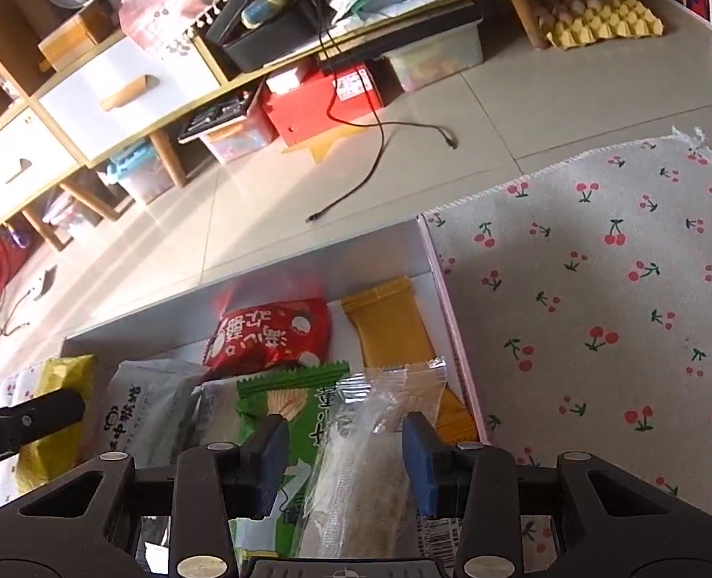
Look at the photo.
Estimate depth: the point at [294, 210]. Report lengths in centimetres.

86.9 centimetres

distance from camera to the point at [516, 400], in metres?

0.212 metres

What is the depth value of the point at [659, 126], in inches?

26.9 inches

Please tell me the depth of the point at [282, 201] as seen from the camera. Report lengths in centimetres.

90.2 centimetres

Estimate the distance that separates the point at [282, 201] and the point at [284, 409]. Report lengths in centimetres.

73.9 centimetres

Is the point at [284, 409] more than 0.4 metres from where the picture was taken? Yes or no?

no

